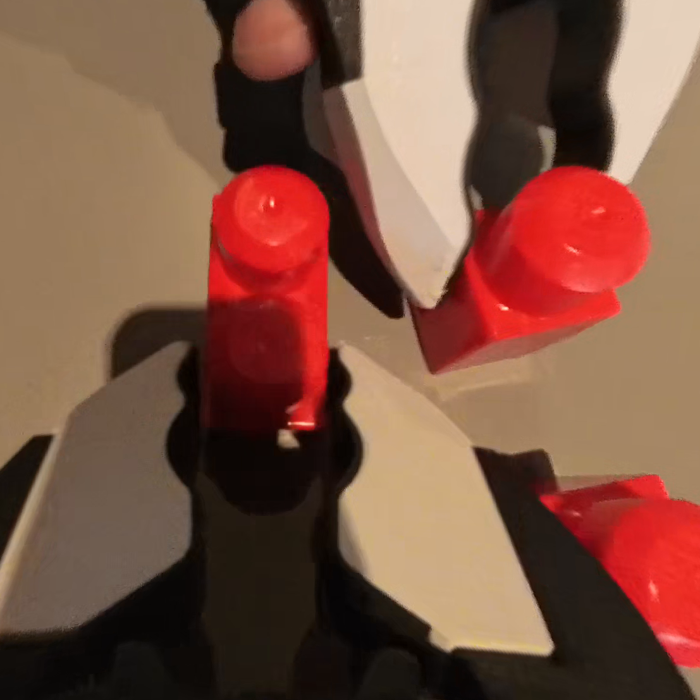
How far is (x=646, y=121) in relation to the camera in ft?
0.419

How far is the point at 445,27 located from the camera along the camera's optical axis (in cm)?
10.1

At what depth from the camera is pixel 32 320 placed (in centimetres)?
13.5

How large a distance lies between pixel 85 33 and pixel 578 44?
0.475 ft

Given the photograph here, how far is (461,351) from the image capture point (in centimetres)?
13.4

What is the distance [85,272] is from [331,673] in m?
0.130

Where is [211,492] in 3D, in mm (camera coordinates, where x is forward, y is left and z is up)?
(133, 39, -40)

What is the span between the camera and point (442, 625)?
0.216 ft

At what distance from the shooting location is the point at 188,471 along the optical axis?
0.104 m

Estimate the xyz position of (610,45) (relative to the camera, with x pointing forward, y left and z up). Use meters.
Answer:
(0.120, -0.050, 0.061)

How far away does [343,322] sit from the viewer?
6.04 inches

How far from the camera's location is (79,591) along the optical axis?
0.060m

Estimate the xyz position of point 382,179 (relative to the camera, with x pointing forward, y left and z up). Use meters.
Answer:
(0.110, -0.005, 0.034)

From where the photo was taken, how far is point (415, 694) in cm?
5.7
